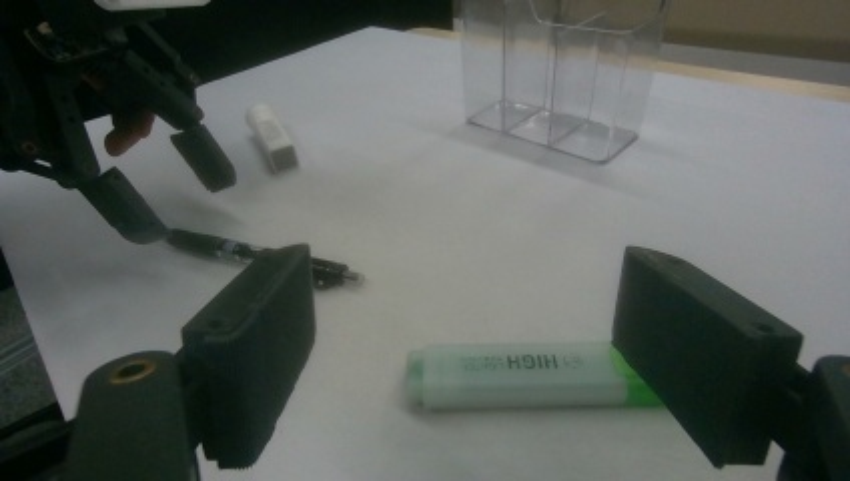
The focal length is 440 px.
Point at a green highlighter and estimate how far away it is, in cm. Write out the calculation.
Location: (522, 377)
Edge pixels: (533, 346), (534, 408)
Size in the image = √((534 − 533)² + (408 − 346)²) = 62 px
Actual size ≈ 2.3 cm
Distance from the camera = focal length × actual size ÷ size in the image = 440 × 2.3 ÷ 62 = 16.3 cm
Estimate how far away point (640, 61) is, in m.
0.269
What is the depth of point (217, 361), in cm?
6.4
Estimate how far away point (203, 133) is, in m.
0.265
